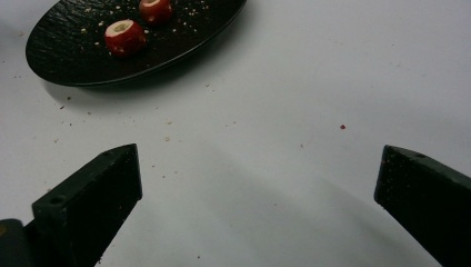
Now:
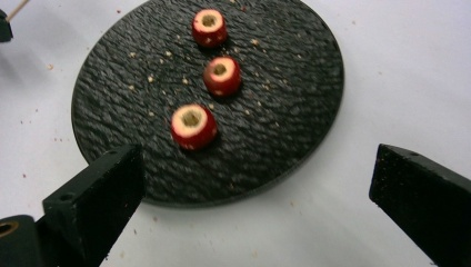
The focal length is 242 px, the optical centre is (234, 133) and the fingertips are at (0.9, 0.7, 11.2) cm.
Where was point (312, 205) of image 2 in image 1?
[224, 83]
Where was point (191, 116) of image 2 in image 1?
[121, 26]
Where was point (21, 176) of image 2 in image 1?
out of view
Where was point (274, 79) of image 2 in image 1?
[199, 8]
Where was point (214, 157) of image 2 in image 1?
[141, 57]
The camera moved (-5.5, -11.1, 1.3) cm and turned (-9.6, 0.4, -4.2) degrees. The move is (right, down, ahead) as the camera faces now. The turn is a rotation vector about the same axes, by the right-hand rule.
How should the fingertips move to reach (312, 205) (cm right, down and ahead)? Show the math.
Same point in image 1: (224, 83)
Lens distortion: small
Corrected for the turn = (224, 83) rotated by (9.6, -0.4, 4.2) degrees = (227, 38)
Parallax in y = 38 − 205 = -167 px
Pixels from centre = 38 − 133 = -95 px
Depth = (focal length × move down − pixels from centre × move ahead) ÷ parallax = (242 × (-11.1) − (-95) × 1.3) ÷ (-167) = (-2686.2 − (-123.5)) ÷ (-167) = -2562.7 ÷ (-167) = 15.3 cm
Right of the camera = (x − centre x) × depth ÷ focal length = (312 − 234) × 15.3 ÷ 242 = 4.9 cm
Down from the camera = (y − centre y) × depth ÷ focal length = (205 − 133) × 15.3 ÷ 242 = 4.6 cm
From the fingertips = (right, down, depth) − fingertips = (4.9, 4.6, 15.3) − (0.9, 0.7, 11.2) = (4.0, 3.9, 4.1) cm
Between the fingers? no
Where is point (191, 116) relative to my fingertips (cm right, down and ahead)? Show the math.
Same point in image 1: (121, 26)
Lens distortion: small
Corrected for the turn = (121, 26) rotated by (9.6, -0.4, 4.2) degrees = (118, -37)
Parallax in y = -37 − 116 = -153 px
Pixels from centre = -37 − 133 = -170 px
Depth = (focal length × move down − pixels from centre × move ahead) ÷ parallax = (242 × (-11.1) − (-170) × 1.3) ÷ (-153) = (-2686.2 − (-221)) ÷ (-153) = -2465.2 ÷ (-153) = 16.1 cm
Right of the camera = (x − centre x) × depth ÷ focal length = (191 − 234) × 16.1 ÷ 242 = -2.9 cm
Down from the camera = (y − centre y) × depth ÷ focal length = (116 − 133) × 16.1 ÷ 242 = -1.1 cm
From the fingertips = (right, down, depth) − fingertips = (-2.9, -1.1, 16.1) − (0.9, 0.7, 11.2) = (-3.8, -1.8, 4.9) cm
Between the fingers? no
